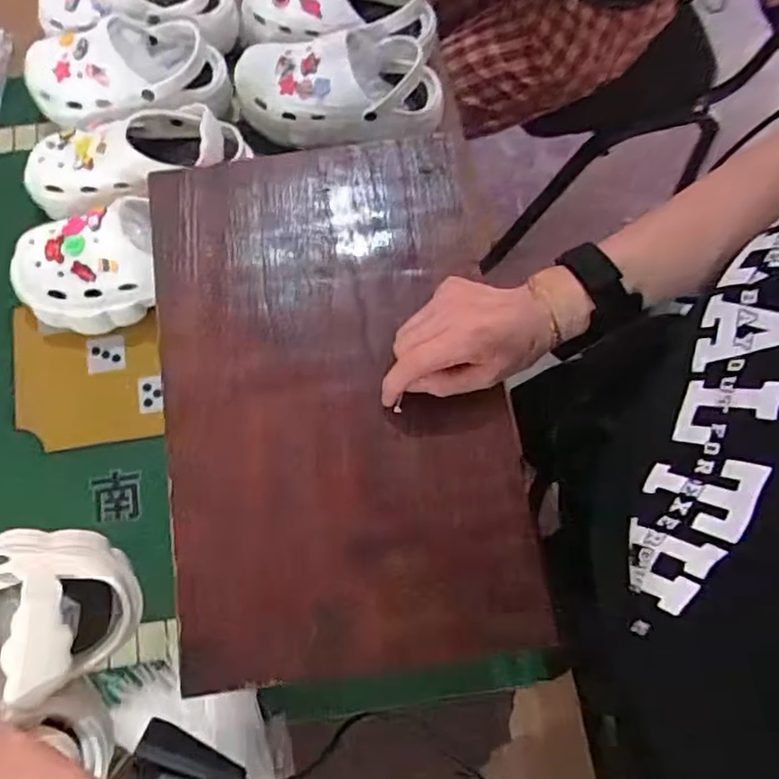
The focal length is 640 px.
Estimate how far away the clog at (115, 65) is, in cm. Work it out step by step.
Opposite edges: (22, 77), (225, 61)
True size: about 25.1 cm
Size in the image = sqrt((225 - 22)^2 + (77 - 61)^2) = 204 px
Depth = focal length * true size / size in the image = 640 * 25.1 / 204 = 78.7 cm
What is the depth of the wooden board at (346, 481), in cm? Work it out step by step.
Opposite edges: (300, 152), (371, 677)
True size: about 38.9 cm
Size in the image = sqrt((371 - 300)^2 + (677 - 152)^2) = 530 px
Depth = focal length * true size / size in the image = 640 * 38.9 / 530 = 47.0 cm
